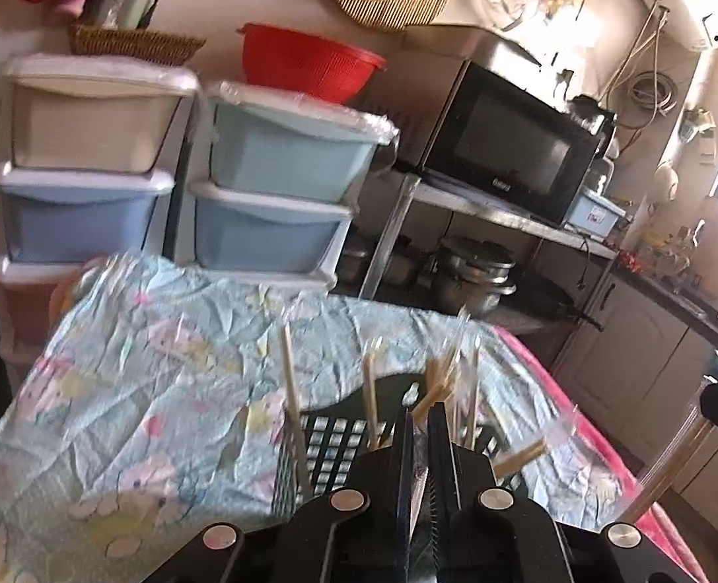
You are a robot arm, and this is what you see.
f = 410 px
(1) between the wrinkly cartoon-print blue cloth at 149,381 and the dark green plastic lattice basket at 335,440 which is further from camera
Solution: The wrinkly cartoon-print blue cloth.
(2) between the point at 94,352 and the point at 210,271 which is further from camera
Solution: The point at 210,271.
(3) between the point at 167,431 and the point at 498,67 which is further from camera
Solution: The point at 498,67.
(4) between the point at 456,344 and the point at 643,192 which is further from camera
Solution: The point at 643,192.
(5) What depth would a depth sensor at the camera report for the point at 487,296?
Solution: ~43.3 inches.
(6) Estimate the real-world distance between the dark green plastic lattice basket at 335,440 and the wrinkly cartoon-print blue cloth at 149,381.
Solution: ~9.2 inches.
